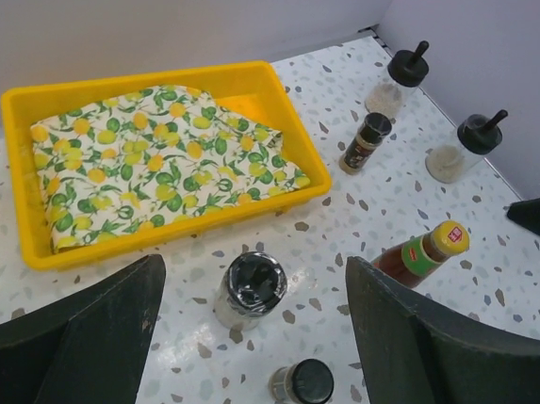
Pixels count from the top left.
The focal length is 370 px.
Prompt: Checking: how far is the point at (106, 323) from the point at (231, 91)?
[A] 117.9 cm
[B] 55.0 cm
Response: B

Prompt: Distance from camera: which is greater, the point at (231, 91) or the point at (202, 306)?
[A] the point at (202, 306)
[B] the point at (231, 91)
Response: B

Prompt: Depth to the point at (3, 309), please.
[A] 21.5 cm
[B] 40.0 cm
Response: B

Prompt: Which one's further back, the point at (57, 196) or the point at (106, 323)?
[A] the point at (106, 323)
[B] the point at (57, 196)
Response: B

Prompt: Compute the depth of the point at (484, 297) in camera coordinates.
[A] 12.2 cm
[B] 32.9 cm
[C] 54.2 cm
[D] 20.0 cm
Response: C

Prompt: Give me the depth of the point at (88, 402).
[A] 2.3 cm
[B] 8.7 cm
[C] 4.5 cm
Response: B

